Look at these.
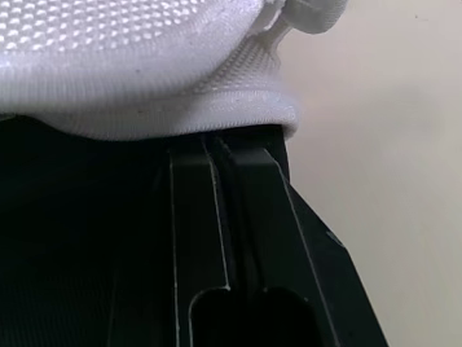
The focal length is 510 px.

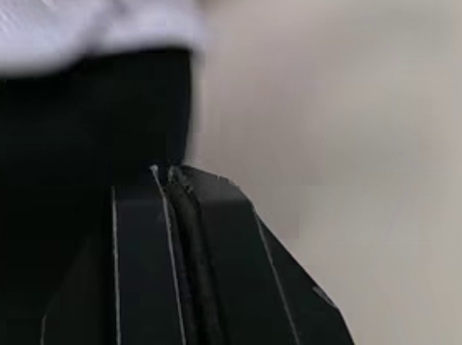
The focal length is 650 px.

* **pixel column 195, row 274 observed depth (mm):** 68
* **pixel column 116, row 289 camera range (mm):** 65
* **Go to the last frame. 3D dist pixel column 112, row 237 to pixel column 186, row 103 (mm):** 47
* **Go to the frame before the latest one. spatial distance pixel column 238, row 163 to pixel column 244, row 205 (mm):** 9
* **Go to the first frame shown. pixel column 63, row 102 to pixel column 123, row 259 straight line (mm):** 21
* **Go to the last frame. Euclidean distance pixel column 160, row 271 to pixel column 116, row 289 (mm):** 5
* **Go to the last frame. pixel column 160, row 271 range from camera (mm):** 67
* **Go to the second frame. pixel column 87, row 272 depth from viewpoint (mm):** 69
